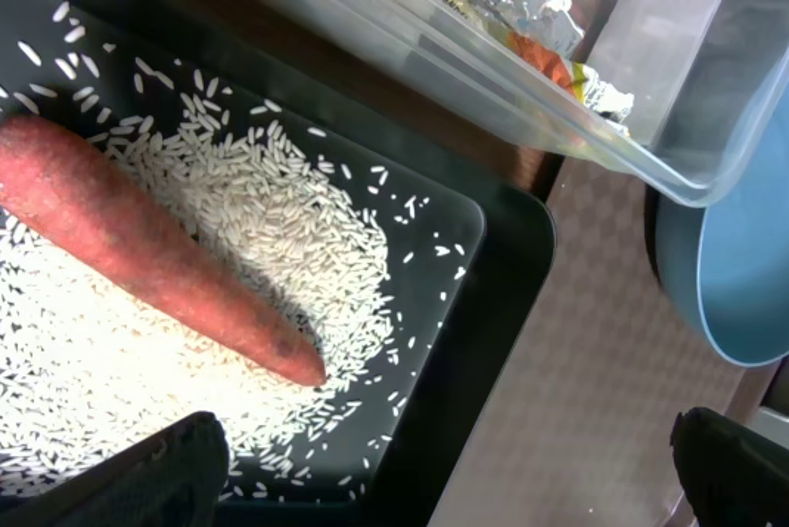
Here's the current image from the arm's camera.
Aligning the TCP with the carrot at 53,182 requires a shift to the left.
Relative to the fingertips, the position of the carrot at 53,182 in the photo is higher.
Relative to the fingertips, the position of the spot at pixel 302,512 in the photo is lower.
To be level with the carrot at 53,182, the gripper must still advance 52 millimeters.
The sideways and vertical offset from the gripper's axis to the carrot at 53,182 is 104 millimeters to the left and 37 millimeters up.
